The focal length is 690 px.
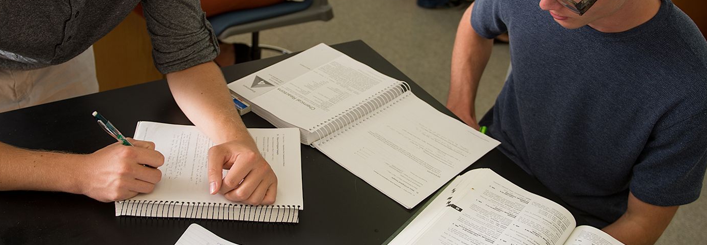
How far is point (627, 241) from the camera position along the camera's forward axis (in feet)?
3.93

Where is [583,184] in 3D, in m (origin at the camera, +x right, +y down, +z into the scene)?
(0.45, 0.12, 1.38)

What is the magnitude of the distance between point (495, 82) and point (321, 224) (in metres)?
2.12

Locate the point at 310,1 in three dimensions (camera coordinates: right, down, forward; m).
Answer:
(-0.14, -0.39, 2.21)

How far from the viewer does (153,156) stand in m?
1.00

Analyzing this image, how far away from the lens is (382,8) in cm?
352

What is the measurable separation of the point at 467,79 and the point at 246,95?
57 centimetres

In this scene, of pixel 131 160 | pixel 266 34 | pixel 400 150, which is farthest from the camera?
pixel 266 34

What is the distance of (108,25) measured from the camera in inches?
49.2

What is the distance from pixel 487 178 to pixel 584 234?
0.17 metres

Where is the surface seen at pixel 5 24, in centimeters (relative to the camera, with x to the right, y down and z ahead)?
(-55, -15, 107)

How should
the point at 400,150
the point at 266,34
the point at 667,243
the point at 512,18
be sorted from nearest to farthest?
the point at 400,150 < the point at 512,18 < the point at 667,243 < the point at 266,34

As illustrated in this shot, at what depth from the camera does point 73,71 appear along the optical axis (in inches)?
59.3

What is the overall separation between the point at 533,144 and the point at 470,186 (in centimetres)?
41

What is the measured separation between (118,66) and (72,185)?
137 centimetres

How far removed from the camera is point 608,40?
123 cm

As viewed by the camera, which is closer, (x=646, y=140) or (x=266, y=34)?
(x=646, y=140)

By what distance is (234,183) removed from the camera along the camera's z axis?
100 cm

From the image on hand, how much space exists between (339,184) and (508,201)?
0.26m

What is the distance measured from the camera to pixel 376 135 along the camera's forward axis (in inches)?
47.8

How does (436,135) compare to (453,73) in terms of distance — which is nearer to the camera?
(436,135)

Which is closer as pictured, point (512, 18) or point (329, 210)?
point (329, 210)

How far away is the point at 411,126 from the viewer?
49.3 inches
